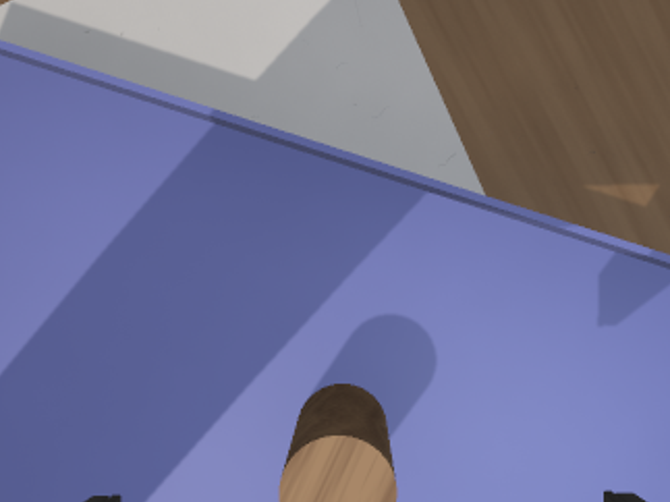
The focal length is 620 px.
**Question:** From the camera's point of view, how much farther is the tray @ x=204, y=339 than the cylinder @ x=339, y=469? Use a full sentence.
**Answer:** Behind the cylinder @ x=339, y=469, at a greater camera distance, sits the tray @ x=204, y=339, by 2.0 inches.

**Question:** Find the distance between the surface at x=264, y=455 and the camera. Use a full sentence.
**Answer:** From the look of it, the surface at x=264, y=455 is 8.5 inches from the camera.

**Question:** Say how far the surface at x=544, y=233 is from the surface at x=374, y=490. Use a full sentence.
**Answer:** The distance separating the surface at x=544, y=233 and the surface at x=374, y=490 is roughly 4.1 inches.

**Question:** What's the camera's distance to the surface at x=96, y=150? Use a full sentence.
**Answer:** The camera sees the surface at x=96, y=150 at a depth of 8.3 inches.

**Question:** how about the surface at x=374, y=490, is it farther than 3 inches from the camera
Yes or no?
**Answer:** yes

**Question:** Where along the depth axis is the surface at x=544, y=233, counting from the camera? Use a full sentence.
**Answer:** Looking through the camera, the surface at x=544, y=233 is about 8.2 inches away.

**Question:** Camera distance of the surface at x=173, y=202? Use a full sentence.
**Answer:** Seen from the camera, the surface at x=173, y=202 lies at a depth of 8.4 inches.

